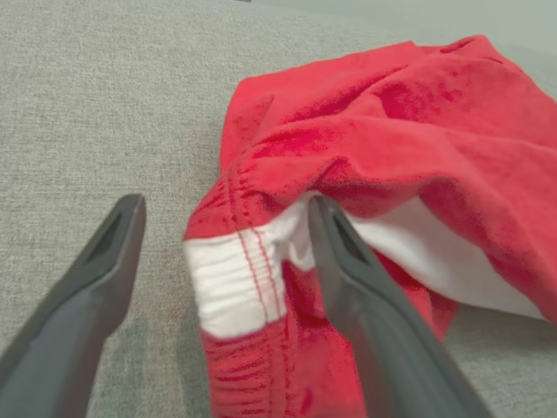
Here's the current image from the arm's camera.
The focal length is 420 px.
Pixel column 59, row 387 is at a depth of 0.06 meters.
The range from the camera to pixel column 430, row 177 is 0.12 meters.
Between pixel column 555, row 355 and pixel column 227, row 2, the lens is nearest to pixel column 555, row 355.
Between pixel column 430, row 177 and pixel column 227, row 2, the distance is 0.29 meters.
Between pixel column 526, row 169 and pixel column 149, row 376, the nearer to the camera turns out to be pixel column 149, row 376.
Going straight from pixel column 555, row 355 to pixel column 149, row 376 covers 0.17 meters.
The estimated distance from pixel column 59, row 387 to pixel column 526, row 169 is 0.18 meters.
